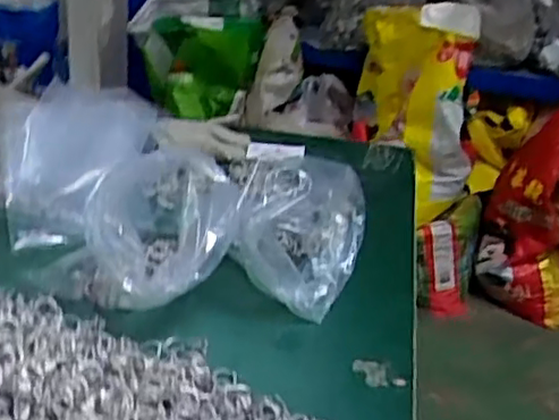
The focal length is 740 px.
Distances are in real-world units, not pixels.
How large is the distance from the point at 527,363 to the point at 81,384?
1455 mm

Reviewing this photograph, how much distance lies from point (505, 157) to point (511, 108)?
14.3 cm

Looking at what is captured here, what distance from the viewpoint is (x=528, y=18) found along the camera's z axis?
1.833m

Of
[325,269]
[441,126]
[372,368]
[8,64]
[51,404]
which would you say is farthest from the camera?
[8,64]

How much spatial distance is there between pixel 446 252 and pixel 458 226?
0.074 metres

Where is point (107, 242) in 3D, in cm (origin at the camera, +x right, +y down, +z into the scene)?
(-14.2, 2.7, 60.3)

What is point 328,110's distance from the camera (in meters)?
1.974

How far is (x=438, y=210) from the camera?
71.79 inches

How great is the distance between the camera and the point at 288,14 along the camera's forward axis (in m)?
1.895

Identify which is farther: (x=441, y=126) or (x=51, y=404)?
(x=441, y=126)

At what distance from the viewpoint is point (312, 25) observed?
1902 millimetres

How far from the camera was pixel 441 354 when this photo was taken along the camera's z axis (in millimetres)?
1789

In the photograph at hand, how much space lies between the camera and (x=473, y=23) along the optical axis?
171.1cm

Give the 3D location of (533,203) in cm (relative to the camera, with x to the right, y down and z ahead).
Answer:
(61.8, -1.5, 180.7)

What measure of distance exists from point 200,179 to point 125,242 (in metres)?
0.117

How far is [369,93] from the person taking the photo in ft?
5.828

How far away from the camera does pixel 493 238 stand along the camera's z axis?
1.849 m

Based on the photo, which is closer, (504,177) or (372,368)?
(372,368)

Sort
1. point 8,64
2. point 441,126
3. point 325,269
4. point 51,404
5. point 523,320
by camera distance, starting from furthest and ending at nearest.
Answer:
1. point 8,64
2. point 523,320
3. point 441,126
4. point 325,269
5. point 51,404

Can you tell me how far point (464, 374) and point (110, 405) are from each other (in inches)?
53.40

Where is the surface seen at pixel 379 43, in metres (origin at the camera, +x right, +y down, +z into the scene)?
(0.227, -0.378, 1.684)

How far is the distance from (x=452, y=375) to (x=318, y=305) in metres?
1.140
